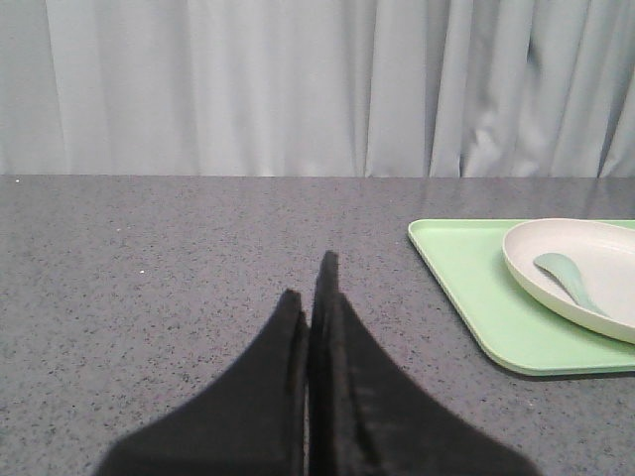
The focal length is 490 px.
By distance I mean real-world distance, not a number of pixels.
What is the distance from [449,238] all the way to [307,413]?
0.506 metres

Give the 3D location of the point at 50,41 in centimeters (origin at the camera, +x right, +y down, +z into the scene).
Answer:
(-34.9, -22.7, 63.8)

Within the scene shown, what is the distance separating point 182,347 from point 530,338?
0.290 m

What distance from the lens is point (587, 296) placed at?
0.477 metres

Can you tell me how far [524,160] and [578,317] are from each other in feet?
1.518

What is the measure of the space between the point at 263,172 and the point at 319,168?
0.090 meters

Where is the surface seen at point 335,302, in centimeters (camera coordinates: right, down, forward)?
(0.4, 1.9, 10.8)

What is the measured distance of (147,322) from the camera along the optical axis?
412mm

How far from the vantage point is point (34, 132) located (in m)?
0.680

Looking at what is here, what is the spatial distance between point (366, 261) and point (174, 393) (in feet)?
0.830

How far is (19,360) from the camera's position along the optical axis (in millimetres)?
363

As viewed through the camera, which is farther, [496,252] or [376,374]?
[496,252]

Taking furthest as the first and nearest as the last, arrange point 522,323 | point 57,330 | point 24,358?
point 522,323, point 57,330, point 24,358

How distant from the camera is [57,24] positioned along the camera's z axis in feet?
2.071

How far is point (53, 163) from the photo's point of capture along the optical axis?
70.2 cm

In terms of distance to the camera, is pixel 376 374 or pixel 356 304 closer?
pixel 376 374

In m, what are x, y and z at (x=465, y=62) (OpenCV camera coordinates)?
(0.220, -0.228, 0.730)

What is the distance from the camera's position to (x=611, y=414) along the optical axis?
0.349 meters

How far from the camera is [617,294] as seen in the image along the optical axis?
491mm

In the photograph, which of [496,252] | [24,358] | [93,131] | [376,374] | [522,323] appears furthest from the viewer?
[93,131]

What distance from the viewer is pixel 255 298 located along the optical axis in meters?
0.454

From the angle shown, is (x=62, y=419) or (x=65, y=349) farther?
(x=65, y=349)

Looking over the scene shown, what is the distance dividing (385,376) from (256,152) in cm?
68.9
